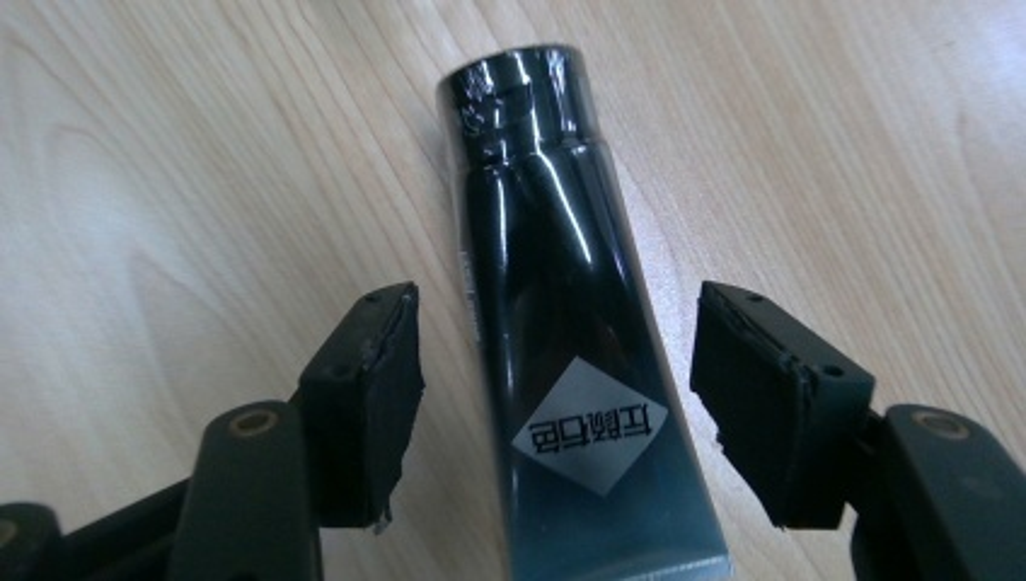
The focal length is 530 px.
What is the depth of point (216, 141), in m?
0.15
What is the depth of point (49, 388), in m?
0.14
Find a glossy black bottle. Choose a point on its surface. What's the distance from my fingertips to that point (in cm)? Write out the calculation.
Where the fingertips would meet: at (553, 330), depth ≈ 11.2 cm
Glossy black bottle: at (611, 521), depth ≈ 13.6 cm
Forward = object depth - fingertip depth = 13.6 - 11.2 = 2.4 cm
Right of the fingertips ≈ 1.7 cm
Down from the fingertips ≈ 5.1 cm
Straight-line distance = sqrt(forward^2 + right^2 + down^2) = sqrt(2.4^2 + 1.7^2 + 5.1^2) = 5.9 cm
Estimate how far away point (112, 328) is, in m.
0.15
